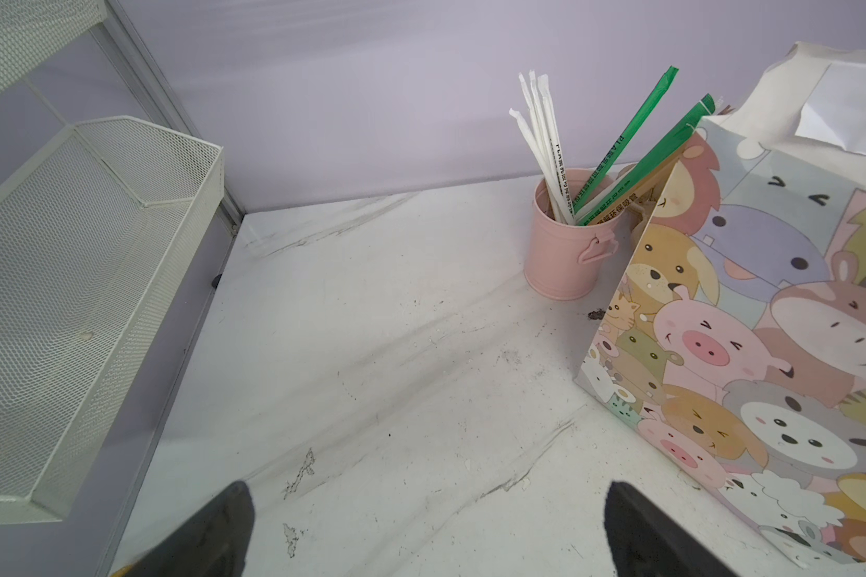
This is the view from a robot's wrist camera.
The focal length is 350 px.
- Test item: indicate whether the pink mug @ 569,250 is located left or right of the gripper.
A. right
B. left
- A.
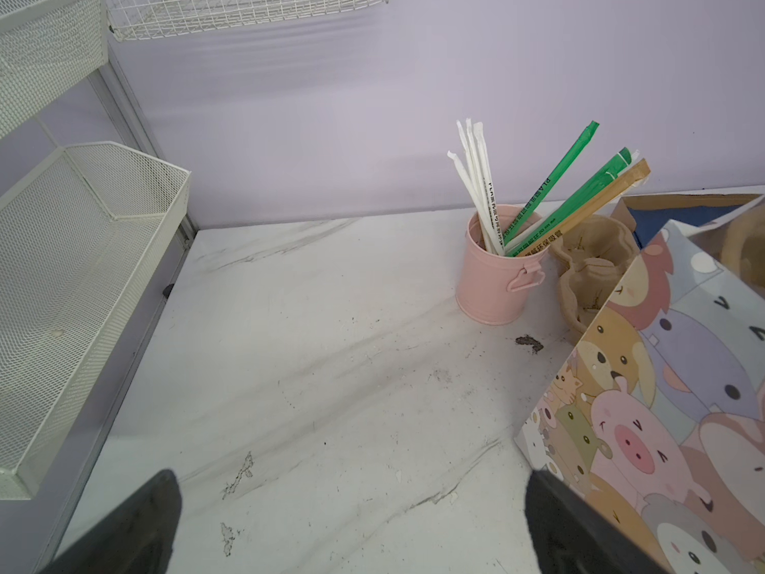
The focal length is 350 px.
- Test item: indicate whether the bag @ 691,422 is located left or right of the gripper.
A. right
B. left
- A.
